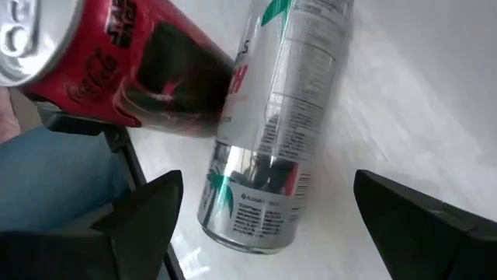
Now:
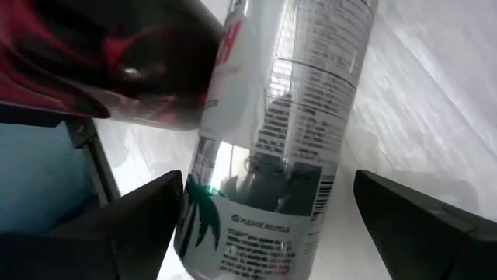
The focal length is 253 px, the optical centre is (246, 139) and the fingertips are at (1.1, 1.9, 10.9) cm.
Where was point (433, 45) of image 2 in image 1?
[376, 84]
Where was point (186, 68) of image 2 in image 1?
[210, 95]
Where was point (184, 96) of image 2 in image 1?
[204, 114]
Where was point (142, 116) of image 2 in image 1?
[177, 128]
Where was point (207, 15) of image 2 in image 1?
[223, 55]
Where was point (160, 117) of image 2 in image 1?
[188, 129]
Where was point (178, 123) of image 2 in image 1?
[200, 132]
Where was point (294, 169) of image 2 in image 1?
[282, 165]
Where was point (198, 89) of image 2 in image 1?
[215, 109]
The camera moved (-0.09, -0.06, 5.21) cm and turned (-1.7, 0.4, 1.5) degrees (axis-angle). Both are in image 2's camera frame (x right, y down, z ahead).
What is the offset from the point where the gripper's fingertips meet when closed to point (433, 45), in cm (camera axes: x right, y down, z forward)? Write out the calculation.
Same point in image 1: (376, 84)
Lens distortion: small
With the camera's turn undone = (376, 84) rotated by (1.7, -0.4, -1.5) degrees = (373, 73)
Shift in x = 373 - 433 = -60 px
Pixels from centre = 373 - 246 = 127 px
Depth = (focal length * move right - pixels from centre * move ahead) / shift = (253 * (-0.09) - 127 * 5.21) / (-60) = (-22.77 - 661.67) / (-60) = -684.44 / (-60) = 11.4 cm
Right of the camera = (x - centre x) * depth / focal length = (433 - 246) * 11.4 / 253 = 8.4 cm
Down from the camera = (y - centre y) * depth / focal length = (45 - 139) * 11.4 / 253 = -4.2 cm
From the fingertips = (right, down, depth) - fingertips = (8.4, -4.2, 11.4) - (1.1, 1.9, 10.9) = (7.3, -6.1, 0.5) cm
Between the fingers? no
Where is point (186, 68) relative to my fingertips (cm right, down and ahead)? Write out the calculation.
Same point in image 1: (210, 95)
Lens distortion: small
With the camera's turn undone = (210, 95) rotated by (1.7, -0.4, -1.5) degrees = (207, 88)
Shift in x = 207 - 186 = 21 px
Pixels from centre = 207 - 246 = -39 px
Depth = (focal length * move right - pixels from centre * move ahead) / shift = (253 * (-0.09) - (-39) * 5.21) / 21 = (-22.77 - (-203.19)) / 21 = 180.42 / 21 = 8.6 cm
Right of the camera = (x - centre x) * depth / focal length = (186 - 246) * 8.6 / 253 = -2.0 cm
Down from the camera = (y - centre y) * depth / focal length = (68 - 139) * 8.6 / 253 = -2.4 cm
From the fingertips = (right, down, depth) - fingertips = (-2.0, -2.4, 8.6) - (1.1, 1.9, 10.9) = (-3.1, -4.3, -2.3) cm
Between the fingers? no
